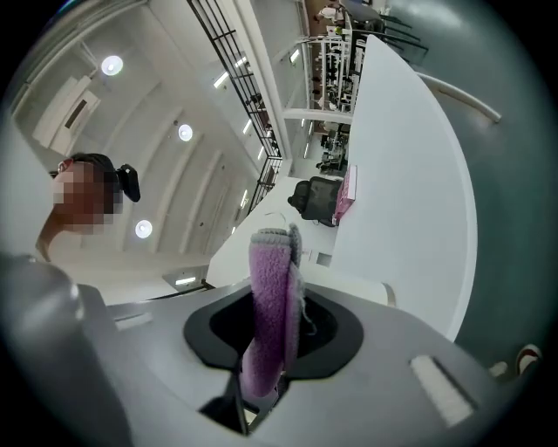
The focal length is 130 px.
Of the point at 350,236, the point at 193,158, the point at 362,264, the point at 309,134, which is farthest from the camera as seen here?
the point at 309,134

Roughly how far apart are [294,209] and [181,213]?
16.904 ft

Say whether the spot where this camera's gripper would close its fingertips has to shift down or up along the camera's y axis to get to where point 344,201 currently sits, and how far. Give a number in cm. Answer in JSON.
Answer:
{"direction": "up", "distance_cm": 11.9}

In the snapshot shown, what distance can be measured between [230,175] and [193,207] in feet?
9.77

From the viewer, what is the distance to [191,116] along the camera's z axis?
13.379ft

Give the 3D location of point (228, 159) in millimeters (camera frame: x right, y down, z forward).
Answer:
(-2898, -3492, 7131)

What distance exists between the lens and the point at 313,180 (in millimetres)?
1415

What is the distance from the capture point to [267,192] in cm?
603.4

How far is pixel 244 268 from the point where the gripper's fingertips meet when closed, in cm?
389.4

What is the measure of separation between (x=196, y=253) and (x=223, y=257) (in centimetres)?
384.6

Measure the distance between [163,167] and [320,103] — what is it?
589.0cm

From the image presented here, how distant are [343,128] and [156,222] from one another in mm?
7758

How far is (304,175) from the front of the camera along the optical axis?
6.19 meters

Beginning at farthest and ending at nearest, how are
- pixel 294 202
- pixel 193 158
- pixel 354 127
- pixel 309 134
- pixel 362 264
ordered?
pixel 309 134 > pixel 193 158 > pixel 294 202 > pixel 354 127 > pixel 362 264

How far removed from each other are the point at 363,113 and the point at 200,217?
738.5cm

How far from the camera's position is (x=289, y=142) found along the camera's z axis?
479.8cm

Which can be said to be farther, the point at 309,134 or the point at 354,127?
the point at 309,134

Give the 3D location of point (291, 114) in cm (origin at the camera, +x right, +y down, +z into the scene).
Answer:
(41.6, -317.2, 341.1)

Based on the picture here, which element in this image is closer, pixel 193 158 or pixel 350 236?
pixel 350 236

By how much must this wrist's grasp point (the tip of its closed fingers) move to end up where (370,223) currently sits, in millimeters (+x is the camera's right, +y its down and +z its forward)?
(220, -41, 163)

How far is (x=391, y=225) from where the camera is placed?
181mm

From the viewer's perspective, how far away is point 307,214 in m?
1.37

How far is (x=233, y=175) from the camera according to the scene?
7769 mm

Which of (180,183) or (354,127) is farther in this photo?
(180,183)

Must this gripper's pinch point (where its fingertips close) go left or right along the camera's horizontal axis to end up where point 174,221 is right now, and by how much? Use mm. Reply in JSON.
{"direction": "left", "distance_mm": 4630}

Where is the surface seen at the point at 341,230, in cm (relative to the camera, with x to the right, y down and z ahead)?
(28.4, 5.1, 55.6)

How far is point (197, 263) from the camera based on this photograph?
5.43m
